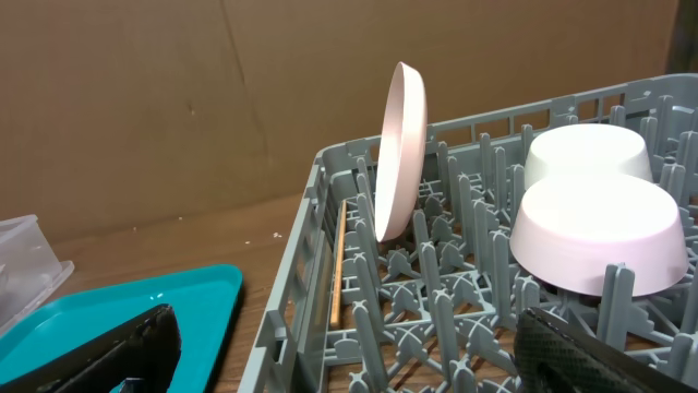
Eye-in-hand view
Looking down the gripper's axis, the fingertips are behind the white bowl at pixel 580,149 by 26 cm.
The gap from the gripper tips to the thin wooden stick at pixel 335,316 is around 24 cm.
In the photo, the pink bowl at pixel 600,219 is found to the right of the gripper.
Along the gripper's pointing direction, the pink bowl at pixel 600,219 lies ahead of the fingertips by 14 cm.
Compared with the jaws, the white bowl at pixel 580,149 is off to the right.
